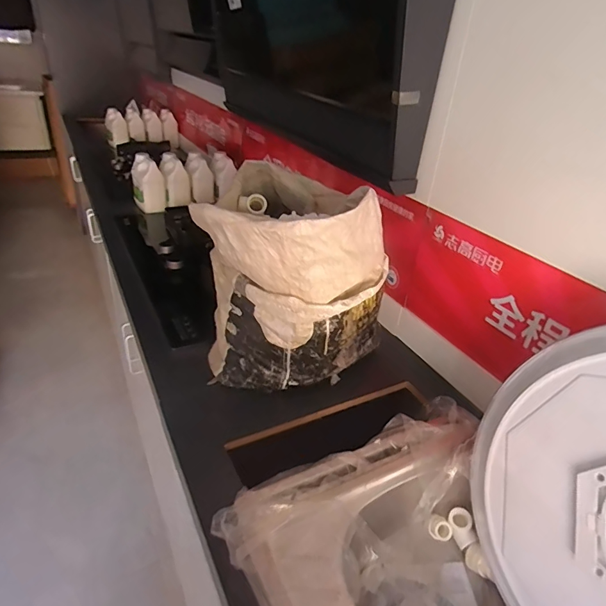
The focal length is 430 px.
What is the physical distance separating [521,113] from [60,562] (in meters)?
1.639

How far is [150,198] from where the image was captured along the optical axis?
137.6cm

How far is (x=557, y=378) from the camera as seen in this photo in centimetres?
52.6

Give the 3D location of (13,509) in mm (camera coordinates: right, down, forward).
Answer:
(-937, 669, 1386)

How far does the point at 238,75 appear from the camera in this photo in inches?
54.55

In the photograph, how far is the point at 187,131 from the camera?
6.606ft

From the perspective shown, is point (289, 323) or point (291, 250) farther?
point (289, 323)

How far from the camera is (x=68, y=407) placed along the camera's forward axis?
1820mm

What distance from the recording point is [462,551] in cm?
65.8

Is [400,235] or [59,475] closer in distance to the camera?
[400,235]

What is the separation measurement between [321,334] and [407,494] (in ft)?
0.882

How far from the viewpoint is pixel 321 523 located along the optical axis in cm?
53.4

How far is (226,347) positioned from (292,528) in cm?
32.8

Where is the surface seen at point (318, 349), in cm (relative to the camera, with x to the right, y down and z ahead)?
(2.4, 7.3, 67.2)

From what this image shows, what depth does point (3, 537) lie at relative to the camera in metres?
1.309

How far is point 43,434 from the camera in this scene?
168.8cm

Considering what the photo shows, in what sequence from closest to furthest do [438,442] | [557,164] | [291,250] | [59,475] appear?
1. [291,250]
2. [438,442]
3. [557,164]
4. [59,475]

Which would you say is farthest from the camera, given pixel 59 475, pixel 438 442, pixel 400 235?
pixel 59 475

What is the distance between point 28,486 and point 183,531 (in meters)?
0.583

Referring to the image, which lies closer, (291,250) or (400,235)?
(291,250)

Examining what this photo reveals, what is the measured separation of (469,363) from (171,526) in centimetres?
110.1

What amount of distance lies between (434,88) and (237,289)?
0.460 meters

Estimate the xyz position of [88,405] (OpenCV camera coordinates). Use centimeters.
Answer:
(-93.5, 44.4, 186.1)
